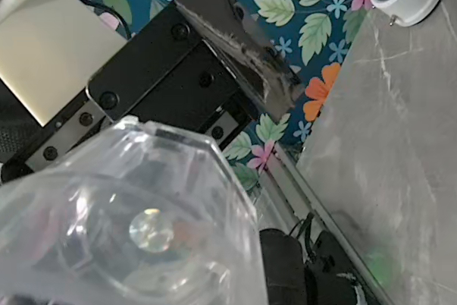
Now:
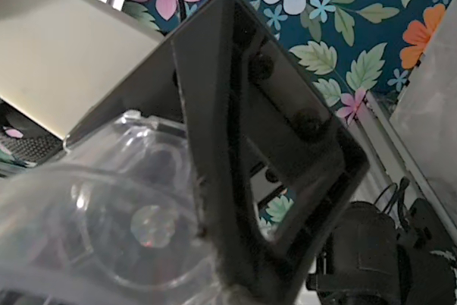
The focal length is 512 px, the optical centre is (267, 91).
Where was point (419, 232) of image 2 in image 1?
[324, 260]
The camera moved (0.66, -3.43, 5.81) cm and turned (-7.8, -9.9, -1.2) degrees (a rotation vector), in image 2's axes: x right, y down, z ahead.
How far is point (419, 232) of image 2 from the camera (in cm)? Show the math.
Match in image 1: (324, 260)
Lens distortion: small, but non-square pixels can throw off triangulation
Depth ≈ 54.8 cm
